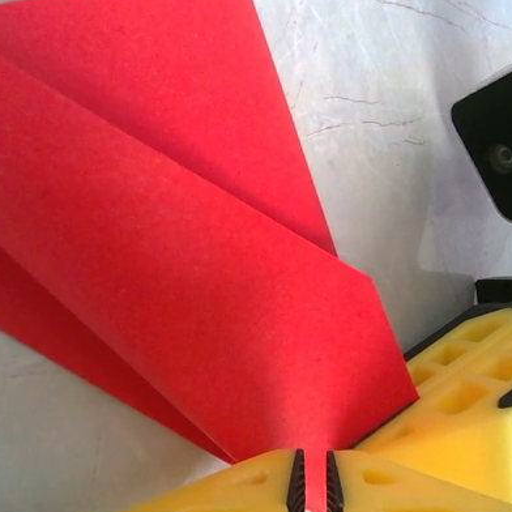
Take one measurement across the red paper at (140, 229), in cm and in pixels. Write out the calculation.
Physical size ≈ 2.9 cm
Opposite edges: (84, 323), (179, 166)
Size in the image = √((179 − 84)² + (323 − 166)²) = 184 px
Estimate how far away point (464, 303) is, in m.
0.174
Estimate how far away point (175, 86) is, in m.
0.087
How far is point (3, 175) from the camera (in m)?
0.066
